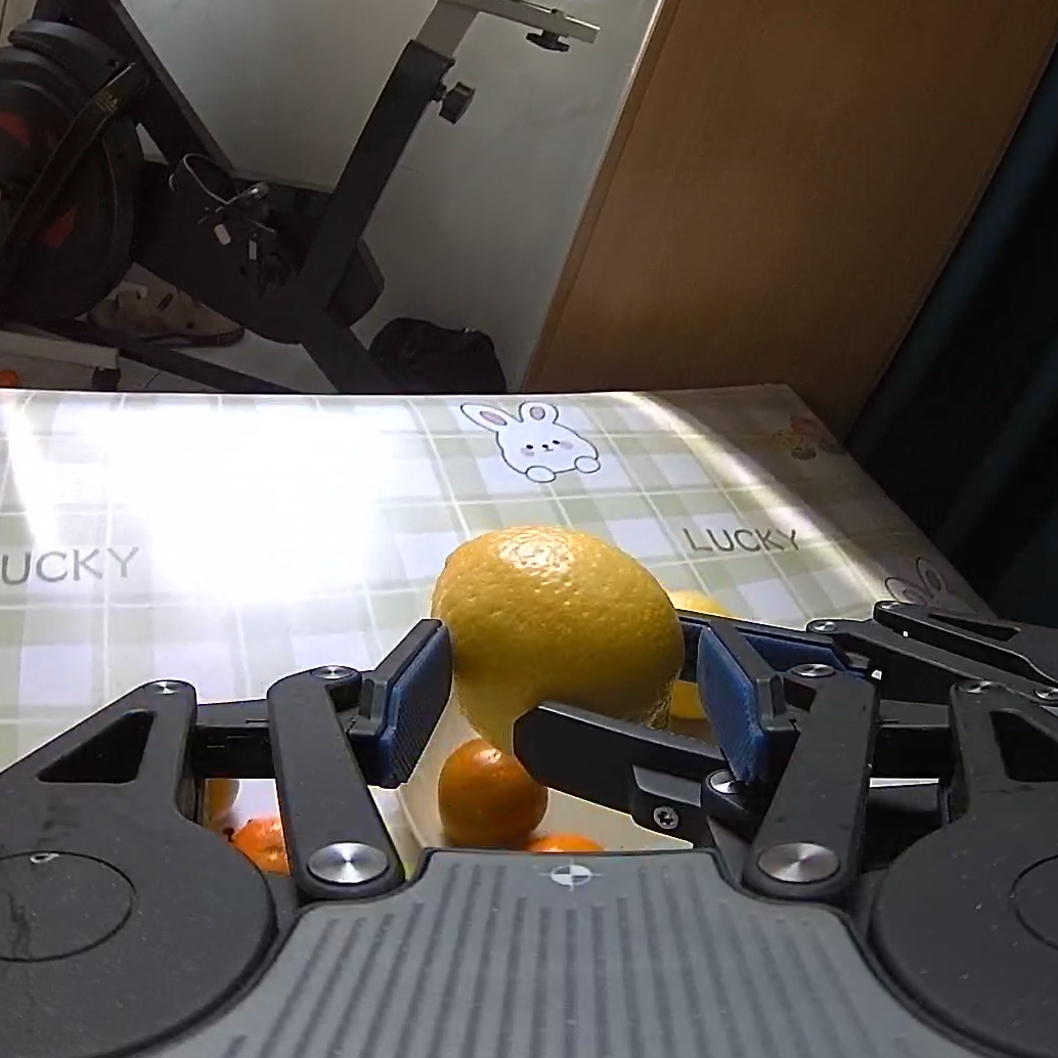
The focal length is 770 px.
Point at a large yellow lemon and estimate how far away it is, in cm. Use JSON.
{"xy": [545, 613], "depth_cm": 14.0}
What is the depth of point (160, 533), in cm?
34.3
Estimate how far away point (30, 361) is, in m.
1.01
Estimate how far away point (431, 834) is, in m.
0.26
